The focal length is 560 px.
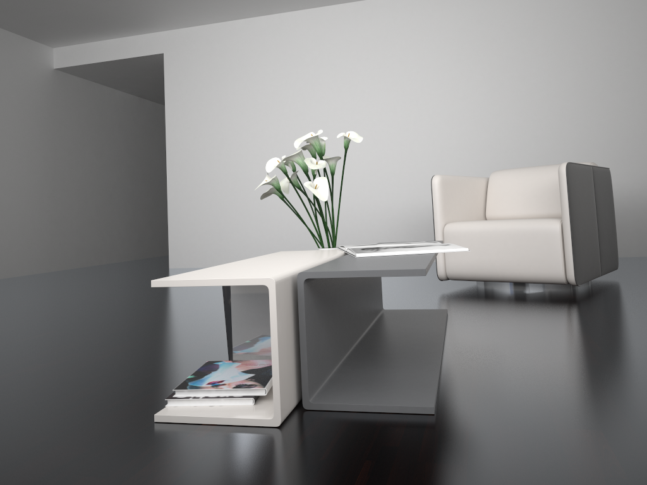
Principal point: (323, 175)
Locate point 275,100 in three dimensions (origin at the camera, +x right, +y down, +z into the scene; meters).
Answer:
(-0.47, -0.74, 5.51)

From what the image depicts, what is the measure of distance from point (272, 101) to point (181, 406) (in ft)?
14.5

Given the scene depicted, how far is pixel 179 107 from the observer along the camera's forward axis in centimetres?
580

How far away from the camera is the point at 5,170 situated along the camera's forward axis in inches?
218

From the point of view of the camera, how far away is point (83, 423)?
126cm

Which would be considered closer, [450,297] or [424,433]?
[424,433]

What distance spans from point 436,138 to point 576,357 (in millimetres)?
3562

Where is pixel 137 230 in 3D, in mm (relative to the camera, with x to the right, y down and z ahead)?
(-2539, 751, 7590)

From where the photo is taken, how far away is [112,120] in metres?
7.22

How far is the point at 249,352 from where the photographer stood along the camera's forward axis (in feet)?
5.24

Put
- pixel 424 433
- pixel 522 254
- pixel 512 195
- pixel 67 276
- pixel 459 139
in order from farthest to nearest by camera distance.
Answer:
pixel 67 276
pixel 459 139
pixel 512 195
pixel 522 254
pixel 424 433

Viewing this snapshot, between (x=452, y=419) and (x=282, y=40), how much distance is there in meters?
4.79

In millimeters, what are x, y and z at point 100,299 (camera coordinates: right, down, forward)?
(-1404, 775, 3496)

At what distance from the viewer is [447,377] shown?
4.84 ft

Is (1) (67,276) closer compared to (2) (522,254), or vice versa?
(2) (522,254)

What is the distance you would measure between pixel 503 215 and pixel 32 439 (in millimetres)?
2922

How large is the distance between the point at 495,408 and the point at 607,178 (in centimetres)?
249

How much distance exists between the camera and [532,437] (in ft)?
3.49

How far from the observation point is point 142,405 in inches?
53.8

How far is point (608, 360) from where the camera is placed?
5.13ft

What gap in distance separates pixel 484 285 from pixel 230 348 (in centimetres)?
195

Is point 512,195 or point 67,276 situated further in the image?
point 67,276

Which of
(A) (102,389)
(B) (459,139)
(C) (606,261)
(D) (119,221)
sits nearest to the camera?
(A) (102,389)
